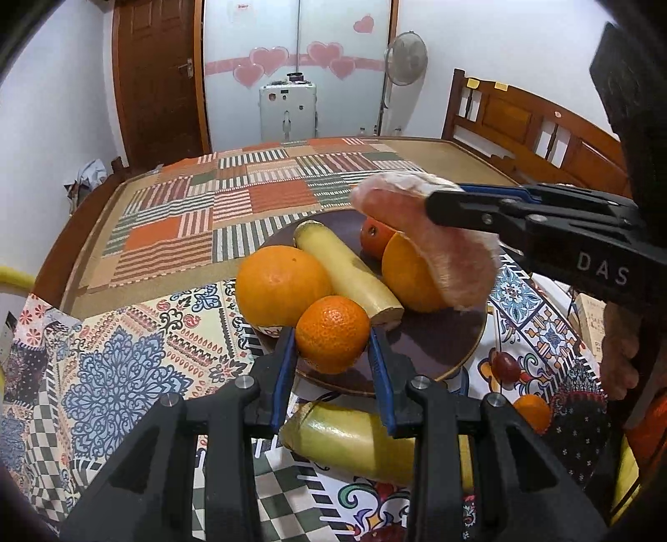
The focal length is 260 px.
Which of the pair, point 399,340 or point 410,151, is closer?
point 399,340

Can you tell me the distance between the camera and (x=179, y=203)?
0.678 metres

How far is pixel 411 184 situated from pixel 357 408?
5.50 inches

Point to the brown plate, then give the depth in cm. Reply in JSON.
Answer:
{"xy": [466, 333], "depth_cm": 16.3}

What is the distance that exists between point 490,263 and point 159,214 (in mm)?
812

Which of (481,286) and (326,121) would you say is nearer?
(481,286)

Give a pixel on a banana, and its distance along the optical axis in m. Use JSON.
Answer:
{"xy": [345, 274], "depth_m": 0.176}

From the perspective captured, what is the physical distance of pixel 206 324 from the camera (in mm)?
186

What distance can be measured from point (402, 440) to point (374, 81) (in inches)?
91.26

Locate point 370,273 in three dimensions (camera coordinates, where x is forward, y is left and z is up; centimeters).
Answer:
(17.7, -2.5, -0.3)

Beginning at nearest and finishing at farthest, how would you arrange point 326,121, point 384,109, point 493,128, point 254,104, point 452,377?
point 452,377 < point 493,128 < point 254,104 < point 384,109 < point 326,121

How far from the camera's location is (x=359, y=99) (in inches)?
70.14

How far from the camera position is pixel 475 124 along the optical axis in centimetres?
117.4

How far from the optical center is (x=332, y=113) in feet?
5.920

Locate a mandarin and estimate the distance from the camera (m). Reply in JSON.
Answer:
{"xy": [332, 333], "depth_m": 0.102}

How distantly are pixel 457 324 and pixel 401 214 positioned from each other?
9.6cm

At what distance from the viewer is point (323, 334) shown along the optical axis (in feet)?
0.335

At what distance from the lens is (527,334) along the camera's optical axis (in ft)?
0.602

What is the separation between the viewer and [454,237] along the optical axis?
125 millimetres

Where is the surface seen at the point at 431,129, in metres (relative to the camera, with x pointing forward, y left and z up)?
(1.555, -0.699, 1.002)
